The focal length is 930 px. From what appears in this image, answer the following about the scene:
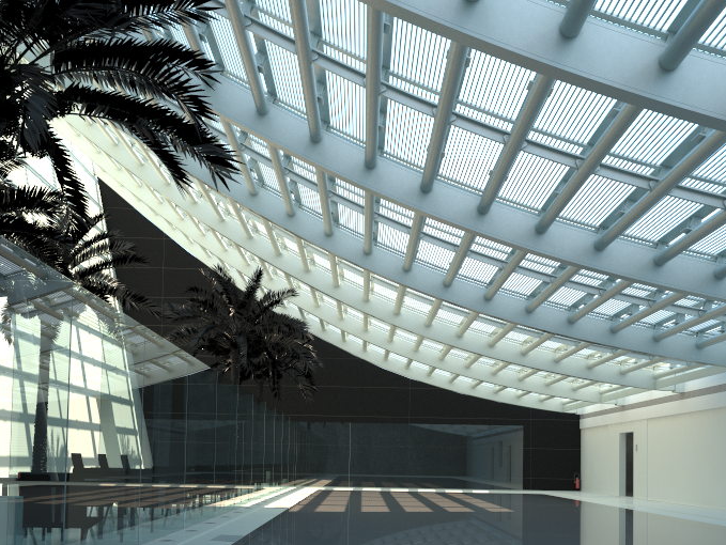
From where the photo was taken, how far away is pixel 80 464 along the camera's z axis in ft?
28.3

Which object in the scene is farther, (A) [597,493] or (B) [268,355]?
(A) [597,493]

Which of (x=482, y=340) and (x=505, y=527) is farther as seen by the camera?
(x=482, y=340)

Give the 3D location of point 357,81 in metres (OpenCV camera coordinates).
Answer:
(-0.07, -2.37, 12.26)

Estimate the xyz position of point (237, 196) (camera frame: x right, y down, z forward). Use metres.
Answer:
(-2.80, -1.67, 21.30)

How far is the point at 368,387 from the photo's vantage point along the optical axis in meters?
39.2

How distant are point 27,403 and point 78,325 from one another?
1.49 m

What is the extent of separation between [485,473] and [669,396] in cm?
1124

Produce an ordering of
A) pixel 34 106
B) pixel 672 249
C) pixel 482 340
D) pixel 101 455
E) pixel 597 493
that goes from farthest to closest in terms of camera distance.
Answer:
pixel 597 493
pixel 482 340
pixel 672 249
pixel 101 455
pixel 34 106

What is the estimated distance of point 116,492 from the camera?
9.85m

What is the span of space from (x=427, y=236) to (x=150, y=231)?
80.8 feet

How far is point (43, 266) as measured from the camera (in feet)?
25.5

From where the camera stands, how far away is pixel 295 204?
21.3 m

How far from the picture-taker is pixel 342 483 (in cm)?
3702

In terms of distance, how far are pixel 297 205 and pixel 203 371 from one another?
22.2 ft

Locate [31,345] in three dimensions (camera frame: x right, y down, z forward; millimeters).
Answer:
(-2651, 586, 7434)

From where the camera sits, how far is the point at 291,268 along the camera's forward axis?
1070 inches

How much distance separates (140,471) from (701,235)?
8.07m

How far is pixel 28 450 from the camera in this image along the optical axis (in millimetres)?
7279

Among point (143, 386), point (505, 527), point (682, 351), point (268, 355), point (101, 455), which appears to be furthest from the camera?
point (268, 355)

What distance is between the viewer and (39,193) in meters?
15.6

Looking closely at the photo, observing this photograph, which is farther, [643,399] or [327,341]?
[327,341]

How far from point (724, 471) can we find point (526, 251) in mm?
11874
